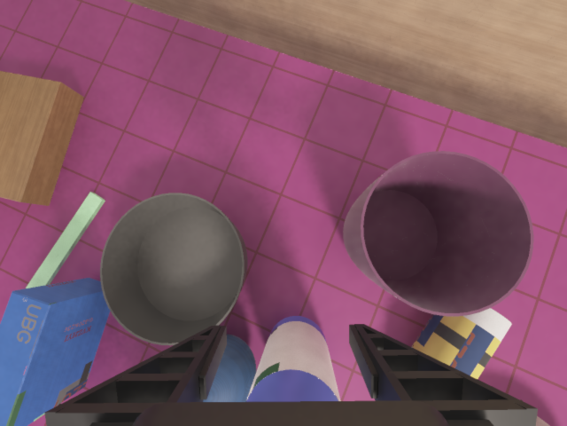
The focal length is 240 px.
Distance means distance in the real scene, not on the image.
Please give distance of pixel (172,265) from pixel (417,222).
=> ~23.1 centimetres
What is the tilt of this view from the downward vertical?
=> ~8 deg
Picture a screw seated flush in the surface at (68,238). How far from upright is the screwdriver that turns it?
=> ~0 deg
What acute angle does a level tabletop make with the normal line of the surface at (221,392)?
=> ~69 deg
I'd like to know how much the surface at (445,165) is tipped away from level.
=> ~89 deg
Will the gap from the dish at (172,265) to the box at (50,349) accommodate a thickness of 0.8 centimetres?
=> yes
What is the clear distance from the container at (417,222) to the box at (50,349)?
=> ~21.7 centimetres
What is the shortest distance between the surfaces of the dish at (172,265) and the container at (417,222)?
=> ~8.2 centimetres
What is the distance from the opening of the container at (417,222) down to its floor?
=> ~8.4 centimetres
